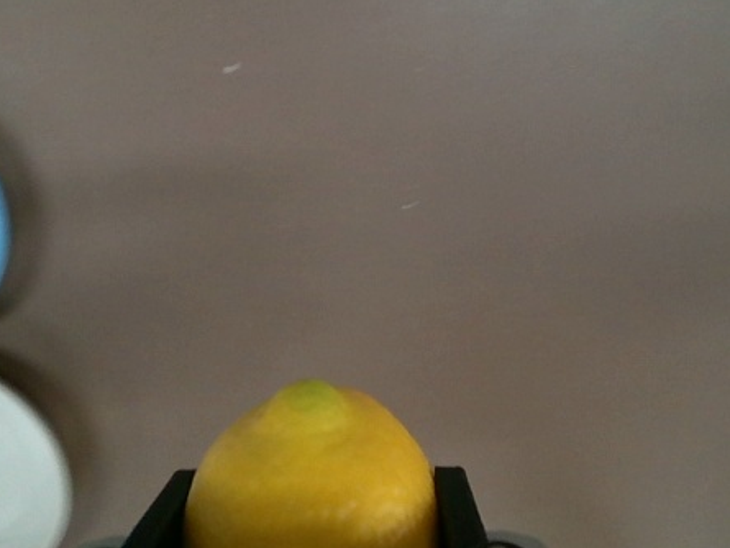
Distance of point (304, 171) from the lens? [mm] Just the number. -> 452
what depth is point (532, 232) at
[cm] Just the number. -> 47.4
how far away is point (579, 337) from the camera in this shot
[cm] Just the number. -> 50.3
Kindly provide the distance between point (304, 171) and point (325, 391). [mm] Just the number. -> 306
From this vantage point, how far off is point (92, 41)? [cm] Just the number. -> 41.9
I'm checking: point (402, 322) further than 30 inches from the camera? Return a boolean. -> false
